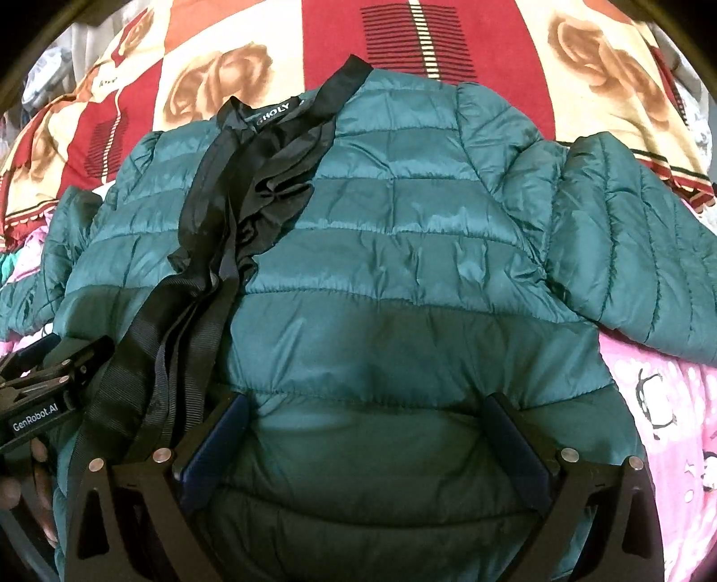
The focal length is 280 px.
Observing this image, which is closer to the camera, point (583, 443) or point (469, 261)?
point (583, 443)

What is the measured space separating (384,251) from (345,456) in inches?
4.17

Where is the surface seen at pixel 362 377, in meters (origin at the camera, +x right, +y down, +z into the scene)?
(0.000, 0.022, 0.100)

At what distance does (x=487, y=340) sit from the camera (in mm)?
115

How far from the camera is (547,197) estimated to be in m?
0.135

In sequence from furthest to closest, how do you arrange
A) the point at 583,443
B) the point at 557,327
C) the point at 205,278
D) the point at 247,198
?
1. the point at 247,198
2. the point at 205,278
3. the point at 557,327
4. the point at 583,443

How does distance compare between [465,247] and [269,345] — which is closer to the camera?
[269,345]

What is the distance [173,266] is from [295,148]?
5.15 inches

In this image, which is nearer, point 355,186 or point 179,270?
point 179,270

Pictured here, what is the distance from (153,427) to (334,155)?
0.209 m

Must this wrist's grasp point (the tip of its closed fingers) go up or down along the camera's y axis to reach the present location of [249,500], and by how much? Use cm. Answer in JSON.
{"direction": "down", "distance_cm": 2.8}

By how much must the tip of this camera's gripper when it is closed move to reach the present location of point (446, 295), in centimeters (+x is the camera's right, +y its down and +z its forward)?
(4.1, -4.8, 0.4)

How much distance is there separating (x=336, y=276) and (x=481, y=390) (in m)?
0.086

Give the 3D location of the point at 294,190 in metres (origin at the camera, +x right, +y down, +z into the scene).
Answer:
(-0.046, -0.087, 0.171)

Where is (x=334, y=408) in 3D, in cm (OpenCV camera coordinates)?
(-1.0, 3.4, 9.9)

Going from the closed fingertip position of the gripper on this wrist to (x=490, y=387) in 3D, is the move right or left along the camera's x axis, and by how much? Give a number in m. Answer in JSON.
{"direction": "right", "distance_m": 0.051}

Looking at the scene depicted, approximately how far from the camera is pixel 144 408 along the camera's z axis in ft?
0.310

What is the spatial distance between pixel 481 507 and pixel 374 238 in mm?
142

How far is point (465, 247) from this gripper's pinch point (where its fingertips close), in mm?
98

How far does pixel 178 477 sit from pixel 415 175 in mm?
206

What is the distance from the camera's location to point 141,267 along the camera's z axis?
0.150m

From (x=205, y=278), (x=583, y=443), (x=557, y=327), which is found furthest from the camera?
(x=205, y=278)

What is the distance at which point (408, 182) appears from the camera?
0.563 ft

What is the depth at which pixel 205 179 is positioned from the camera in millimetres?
181

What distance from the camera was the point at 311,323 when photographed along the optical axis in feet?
0.381

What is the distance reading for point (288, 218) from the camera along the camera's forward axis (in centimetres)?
16.0

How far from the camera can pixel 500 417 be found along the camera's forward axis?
8.5cm
